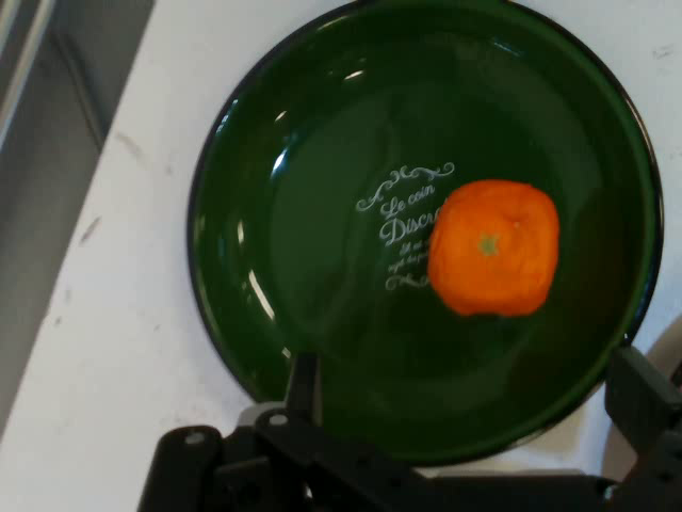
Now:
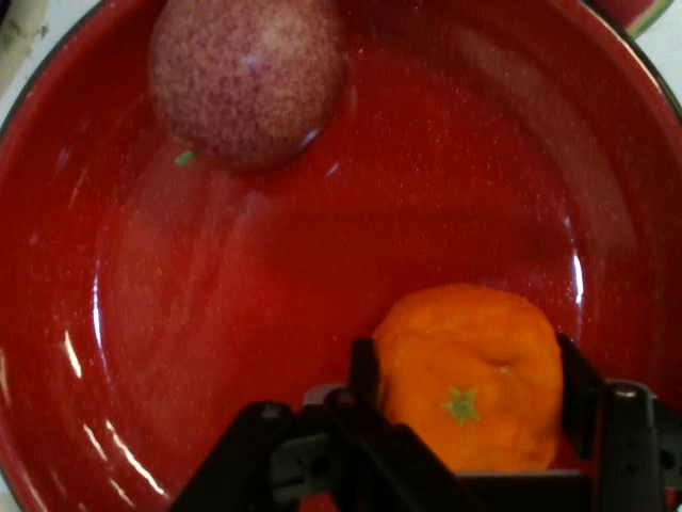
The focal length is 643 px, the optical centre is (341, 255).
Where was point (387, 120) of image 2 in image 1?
out of view
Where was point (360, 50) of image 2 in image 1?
out of view
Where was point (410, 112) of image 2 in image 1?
out of view
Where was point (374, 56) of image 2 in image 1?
out of view
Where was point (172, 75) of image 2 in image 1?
out of view
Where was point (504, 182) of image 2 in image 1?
out of view
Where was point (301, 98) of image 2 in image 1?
out of view
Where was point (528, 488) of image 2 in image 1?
on the gripper
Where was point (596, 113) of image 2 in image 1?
out of view
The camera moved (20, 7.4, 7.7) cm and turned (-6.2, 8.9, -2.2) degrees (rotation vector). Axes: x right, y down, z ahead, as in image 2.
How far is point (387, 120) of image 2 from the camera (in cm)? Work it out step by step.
Same point in image 1: out of view, so can't triangulate
Depth by eye ≈ 23.7 cm
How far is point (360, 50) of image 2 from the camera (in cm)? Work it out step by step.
Same point in image 1: out of view, so can't triangulate
Depth by eye ≈ 23.6 cm
